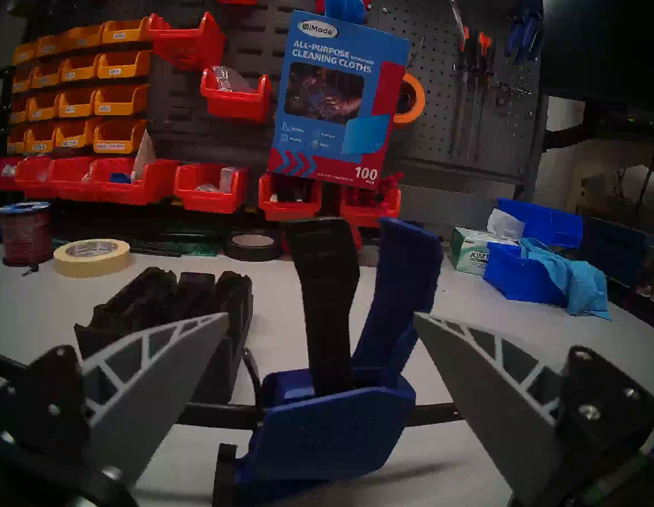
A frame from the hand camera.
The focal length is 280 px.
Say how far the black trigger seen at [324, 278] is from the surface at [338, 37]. Roughly 40.8 centimeters.
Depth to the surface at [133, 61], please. The depth is 47.9 centimeters.
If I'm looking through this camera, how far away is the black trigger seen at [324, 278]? 9.6 centimeters or so.
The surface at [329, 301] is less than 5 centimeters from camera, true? Nope.
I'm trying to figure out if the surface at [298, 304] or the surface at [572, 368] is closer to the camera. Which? The surface at [572, 368] is nearer the lens.
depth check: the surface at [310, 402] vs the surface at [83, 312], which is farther The surface at [83, 312], it's more distant.
